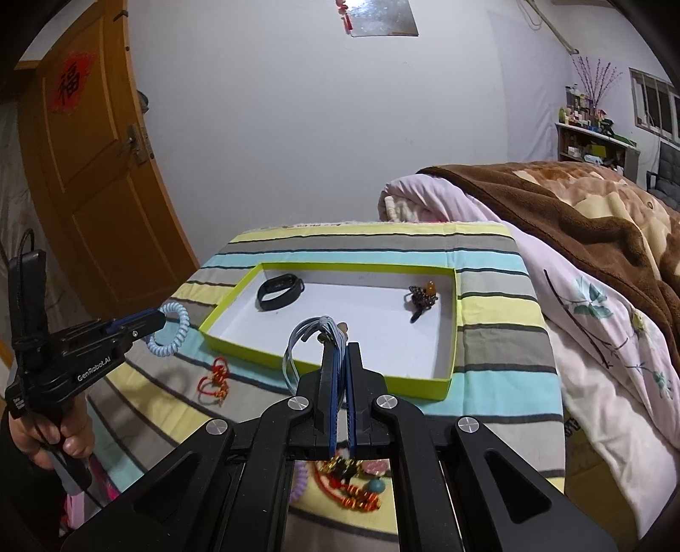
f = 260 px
the shallow green-rimmed box @ (382, 331) z-depth:
27.2 cm.
est. distance the shallow green-rimmed box @ (382, 331) to the purple coil @ (299, 484):
17.4 cm.
extra camera distance the black wristband @ (280, 292) compared to the dark beaded hair clip @ (420, 299):
9.4 cm.
straight-line distance the black wristband @ (280, 292) to the dark beaded hair clip @ (420, 299):
19.6 cm.
depth reading for the purple coil @ (299, 484):
15.3 cm.
lens-to-spot at pixel (433, 119) distance:
120.1 cm.
